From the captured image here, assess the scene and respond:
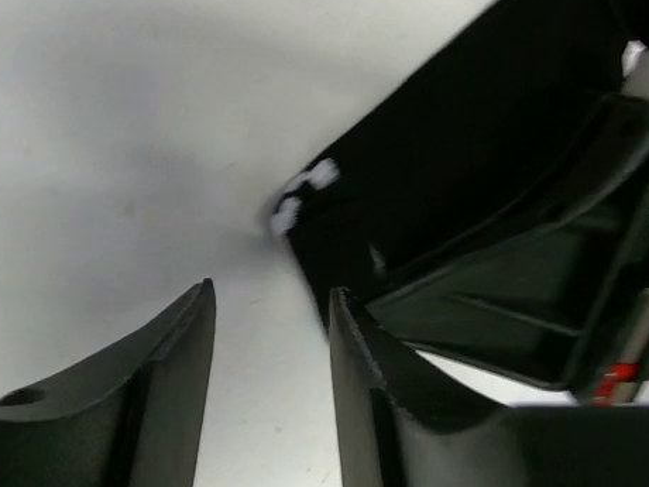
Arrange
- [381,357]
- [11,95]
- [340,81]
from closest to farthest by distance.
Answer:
[381,357]
[11,95]
[340,81]

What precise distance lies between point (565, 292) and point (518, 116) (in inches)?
2.74

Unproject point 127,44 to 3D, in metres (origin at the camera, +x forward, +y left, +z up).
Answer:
(0.143, 0.053, 0.053)

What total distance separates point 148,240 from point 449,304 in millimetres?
108

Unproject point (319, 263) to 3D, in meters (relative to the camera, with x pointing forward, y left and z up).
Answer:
(0.199, 0.002, -0.007)

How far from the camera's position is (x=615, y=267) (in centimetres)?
18.6

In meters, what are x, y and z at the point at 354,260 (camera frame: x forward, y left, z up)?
(0.204, -0.011, -0.006)

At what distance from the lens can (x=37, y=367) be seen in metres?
0.17

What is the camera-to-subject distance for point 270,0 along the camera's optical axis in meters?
0.16

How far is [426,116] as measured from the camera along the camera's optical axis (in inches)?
8.05

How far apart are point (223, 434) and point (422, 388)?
164 mm

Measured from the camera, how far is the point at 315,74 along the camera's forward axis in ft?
0.58

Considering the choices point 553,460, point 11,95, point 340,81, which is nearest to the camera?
point 553,460

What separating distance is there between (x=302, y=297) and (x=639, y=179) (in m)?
0.12

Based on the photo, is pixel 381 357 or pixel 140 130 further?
pixel 140 130

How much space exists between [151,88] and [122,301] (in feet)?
0.23

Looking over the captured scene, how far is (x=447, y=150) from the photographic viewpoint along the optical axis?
0.21 meters

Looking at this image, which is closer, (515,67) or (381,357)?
(381,357)

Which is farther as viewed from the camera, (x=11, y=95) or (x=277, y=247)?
(x=277, y=247)

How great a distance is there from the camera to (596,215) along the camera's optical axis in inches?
7.30

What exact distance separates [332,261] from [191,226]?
53 millimetres

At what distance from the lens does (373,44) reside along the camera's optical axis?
7.30 inches

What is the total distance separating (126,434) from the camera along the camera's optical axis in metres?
0.07
